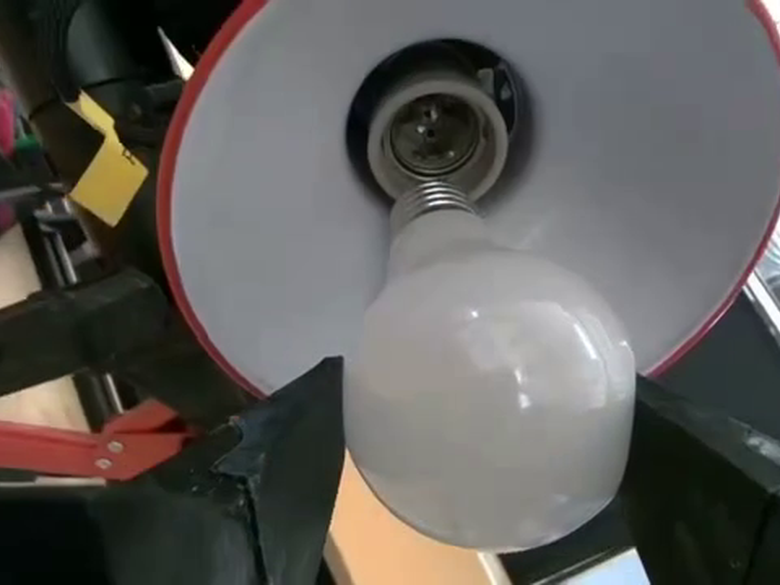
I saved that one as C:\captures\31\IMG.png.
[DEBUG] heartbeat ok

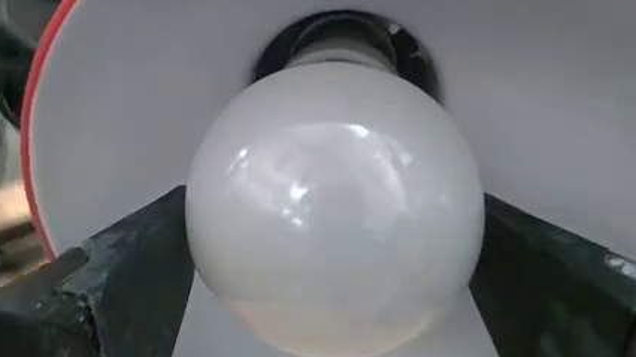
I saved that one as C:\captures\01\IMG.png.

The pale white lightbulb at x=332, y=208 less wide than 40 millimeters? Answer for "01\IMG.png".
No
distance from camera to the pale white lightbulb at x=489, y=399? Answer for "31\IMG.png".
84 millimeters
